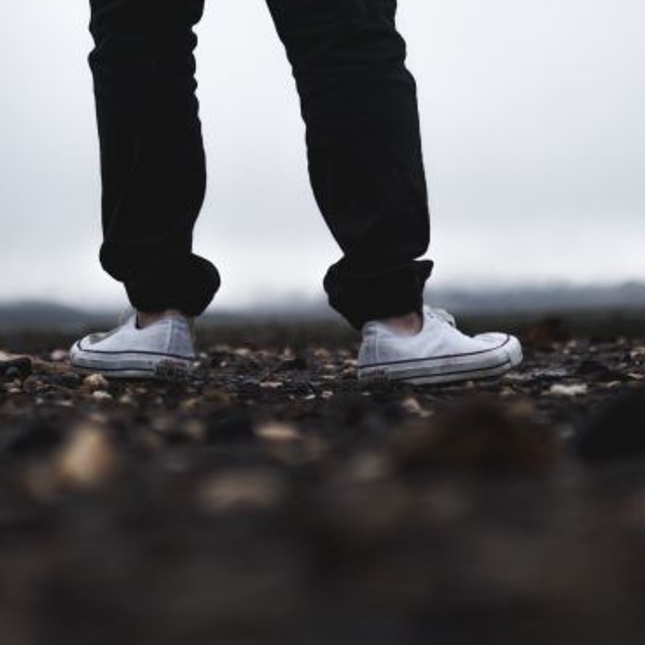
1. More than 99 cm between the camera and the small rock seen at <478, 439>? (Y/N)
Y.
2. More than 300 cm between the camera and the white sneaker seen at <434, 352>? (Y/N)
N.
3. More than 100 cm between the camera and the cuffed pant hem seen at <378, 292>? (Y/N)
Y.
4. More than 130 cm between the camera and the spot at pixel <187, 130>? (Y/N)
Y.
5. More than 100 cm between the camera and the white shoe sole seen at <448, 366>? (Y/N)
Y.
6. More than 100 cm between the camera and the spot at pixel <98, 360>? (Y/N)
Y.
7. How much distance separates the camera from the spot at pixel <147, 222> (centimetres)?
From the viewpoint of this photo, the spot at pixel <147, 222> is 245 cm away.
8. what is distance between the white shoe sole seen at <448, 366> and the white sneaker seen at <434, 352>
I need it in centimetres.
The straight-line distance between the white shoe sole seen at <448, 366> and the white sneaker seen at <434, 352> is 3 cm.
